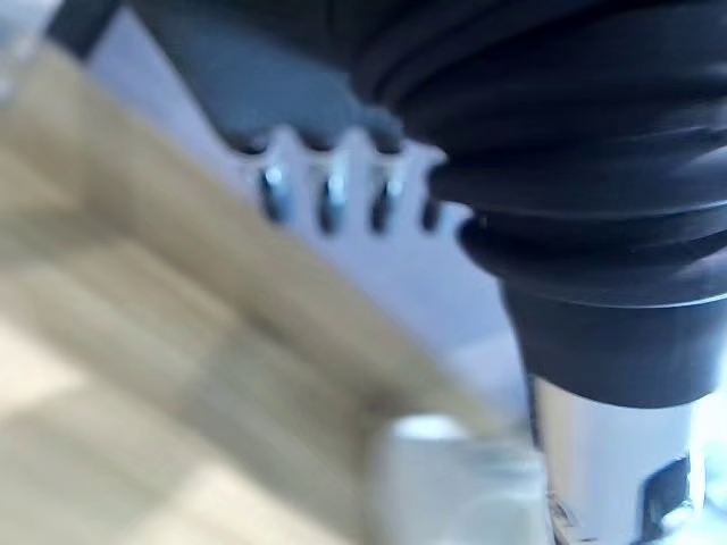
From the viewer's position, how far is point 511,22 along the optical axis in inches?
2.06

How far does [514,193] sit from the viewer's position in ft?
0.233

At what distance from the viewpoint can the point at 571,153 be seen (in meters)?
0.061

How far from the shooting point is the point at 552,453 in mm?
108

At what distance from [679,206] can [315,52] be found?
7.2 centimetres

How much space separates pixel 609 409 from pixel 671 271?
38 mm

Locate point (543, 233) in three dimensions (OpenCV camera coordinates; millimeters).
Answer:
(34, -12, 70)

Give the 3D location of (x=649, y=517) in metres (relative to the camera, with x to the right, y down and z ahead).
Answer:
(0.088, 0.071, 0.112)

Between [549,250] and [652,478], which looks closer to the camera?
[549,250]

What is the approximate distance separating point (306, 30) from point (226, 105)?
0.039 metres

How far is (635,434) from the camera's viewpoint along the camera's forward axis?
0.279 ft

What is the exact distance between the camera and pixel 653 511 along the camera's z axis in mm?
111

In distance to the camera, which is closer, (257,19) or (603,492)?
(257,19)

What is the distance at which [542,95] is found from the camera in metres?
0.057

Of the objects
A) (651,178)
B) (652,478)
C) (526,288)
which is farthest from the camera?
(652,478)

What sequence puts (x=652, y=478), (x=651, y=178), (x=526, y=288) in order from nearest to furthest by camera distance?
(x=651, y=178) → (x=526, y=288) → (x=652, y=478)

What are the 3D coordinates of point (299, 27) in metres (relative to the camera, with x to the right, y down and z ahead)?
(-0.014, -0.051, 0.068)

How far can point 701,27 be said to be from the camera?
0.045 metres

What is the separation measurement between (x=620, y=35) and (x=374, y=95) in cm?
4.4

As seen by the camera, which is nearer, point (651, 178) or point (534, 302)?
point (651, 178)

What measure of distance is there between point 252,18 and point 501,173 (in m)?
0.059

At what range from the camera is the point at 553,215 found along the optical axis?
2.63 inches
